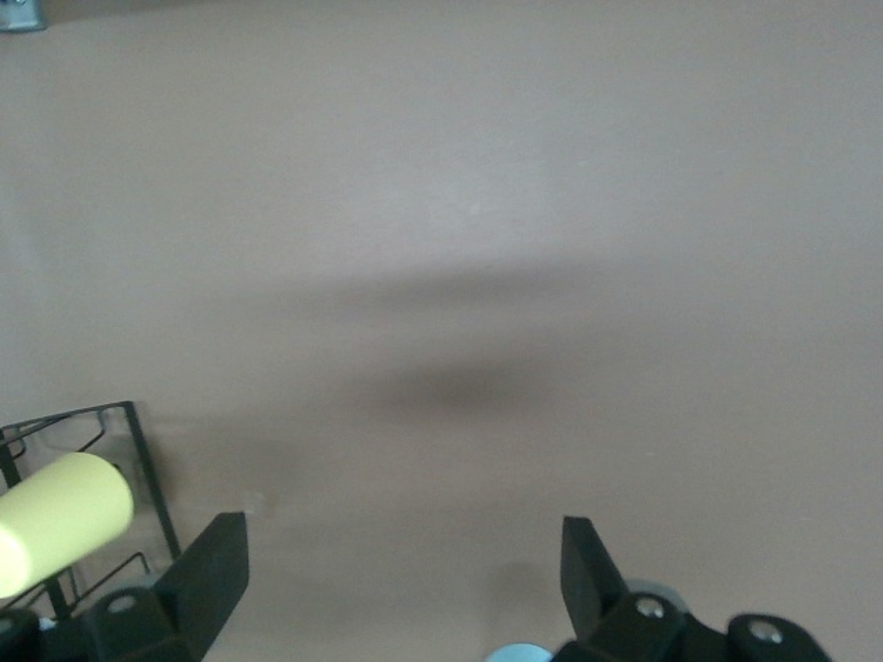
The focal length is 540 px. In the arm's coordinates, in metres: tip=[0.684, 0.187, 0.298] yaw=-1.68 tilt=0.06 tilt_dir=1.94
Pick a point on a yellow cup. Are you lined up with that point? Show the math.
Yellow cup: pixel (61, 517)
Going straight down, the gripper lands at: (446, 353)
Offset right in the picture: about -0.244 m
Offset up in the picture: about -0.080 m
Picture right, in the arm's axes = (cos(yaw), sin(yaw)) = (cos(-1.68), sin(-1.68)) = (-0.109, -0.994)
Picture up, in the arm's axes = (-sin(yaw), cos(yaw)) = (0.994, -0.109)
Move = offset right * picture right + offset up * picture up = -0.244 * (-0.109, -0.994) + (-0.080) * (0.994, -0.109) = (-0.053, 0.251) m
Target = tip + move = (0.684, 0.187) + (-0.053, 0.251) = (0.631, 0.438) m
Length of the move = sqrt((-0.053)^2 + 0.251^2) = 0.257 m
Lined up (within 0.02 m)? 0.257 >= 0.02, so no
